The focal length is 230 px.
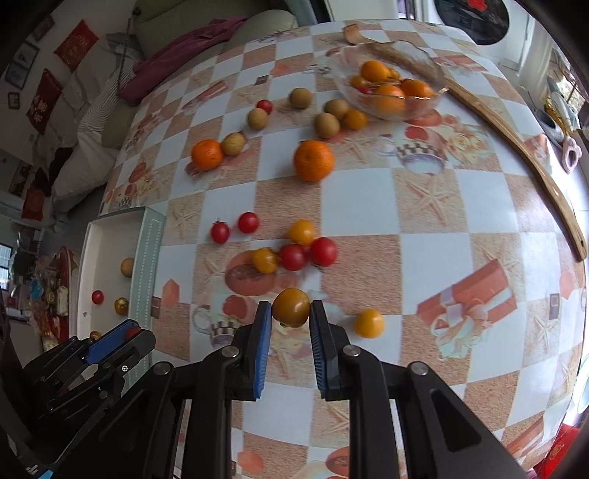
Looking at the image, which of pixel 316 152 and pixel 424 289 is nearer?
pixel 424 289

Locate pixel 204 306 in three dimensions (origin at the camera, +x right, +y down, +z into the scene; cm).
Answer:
(-8.3, 5.4, 20.7)

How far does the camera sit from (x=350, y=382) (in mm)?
64

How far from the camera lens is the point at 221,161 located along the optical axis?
9.33 inches

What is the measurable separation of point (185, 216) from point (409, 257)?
0.24m

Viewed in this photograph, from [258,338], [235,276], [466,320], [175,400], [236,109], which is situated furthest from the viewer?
[236,109]

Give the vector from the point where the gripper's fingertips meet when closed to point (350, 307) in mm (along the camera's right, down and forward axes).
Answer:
(46, 7, 37)

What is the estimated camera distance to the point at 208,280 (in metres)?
0.21

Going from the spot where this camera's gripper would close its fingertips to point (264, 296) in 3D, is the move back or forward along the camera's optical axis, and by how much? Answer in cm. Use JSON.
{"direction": "forward", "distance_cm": 6.1}

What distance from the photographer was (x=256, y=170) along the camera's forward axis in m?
0.23

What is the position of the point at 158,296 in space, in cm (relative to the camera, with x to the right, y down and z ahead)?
(-15.4, 5.3, 23.2)

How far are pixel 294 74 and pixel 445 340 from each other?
1.178 ft

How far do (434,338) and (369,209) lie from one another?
11.8 centimetres

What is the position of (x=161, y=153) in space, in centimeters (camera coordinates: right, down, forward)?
(-20.4, -15.7, 29.8)

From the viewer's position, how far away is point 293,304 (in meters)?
0.11

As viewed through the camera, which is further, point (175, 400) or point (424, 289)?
point (424, 289)

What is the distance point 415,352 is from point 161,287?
0.27 metres

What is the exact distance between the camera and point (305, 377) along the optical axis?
0.537ft

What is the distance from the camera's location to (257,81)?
0.885 ft

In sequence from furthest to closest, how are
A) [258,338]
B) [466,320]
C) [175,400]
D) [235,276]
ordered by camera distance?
[235,276] → [466,320] → [258,338] → [175,400]

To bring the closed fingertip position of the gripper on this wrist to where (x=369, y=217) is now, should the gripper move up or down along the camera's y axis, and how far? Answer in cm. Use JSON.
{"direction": "up", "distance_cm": 6.5}

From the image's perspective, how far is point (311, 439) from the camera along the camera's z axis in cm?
14.6

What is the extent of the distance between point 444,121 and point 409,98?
7.6 centimetres

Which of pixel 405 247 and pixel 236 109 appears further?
pixel 236 109

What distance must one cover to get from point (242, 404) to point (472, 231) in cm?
25.6

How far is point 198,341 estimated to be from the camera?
20.1 cm

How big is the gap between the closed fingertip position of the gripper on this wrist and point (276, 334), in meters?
0.06
